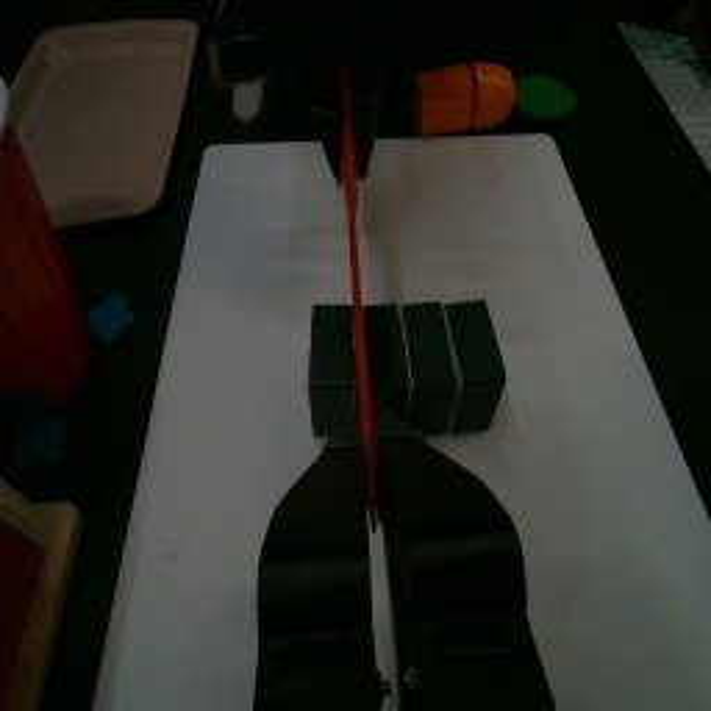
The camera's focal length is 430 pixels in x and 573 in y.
Operator: What's the camera depth reading for the spot at column 223, row 265? Use centimeters.
Robot: 24.5 cm.
Operator: What's the camera depth reading for the spot at column 634, row 440? Use centimeters.
Robot: 19.1 cm.
Operator: What's the camera depth reading for the spot at column 181, row 154? Use centimeters.
Robot: 29.9 cm.
Operator: What's the camera depth reading for the spot at column 84, row 604? Use centimeters.
Robot: 16.4 cm.
Operator: What's the camera depth reading for the spot at column 226, row 70? Use centimeters.
Robot: 28.8 cm.
